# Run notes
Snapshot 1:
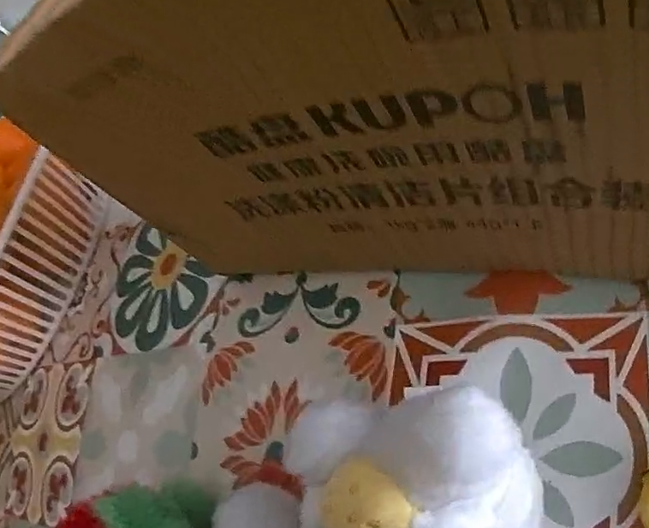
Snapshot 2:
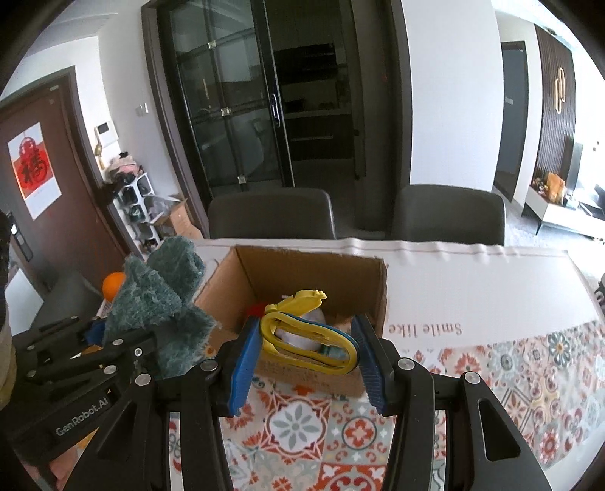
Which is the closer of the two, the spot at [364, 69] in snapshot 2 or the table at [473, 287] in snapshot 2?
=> Closer: the table at [473, 287] in snapshot 2
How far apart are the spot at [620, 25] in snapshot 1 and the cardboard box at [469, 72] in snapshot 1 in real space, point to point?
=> The distance is about 3.3 cm.
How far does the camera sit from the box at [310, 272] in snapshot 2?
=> 35.0 cm.
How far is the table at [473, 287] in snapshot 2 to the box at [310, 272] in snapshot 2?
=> Just about 36.6 cm.
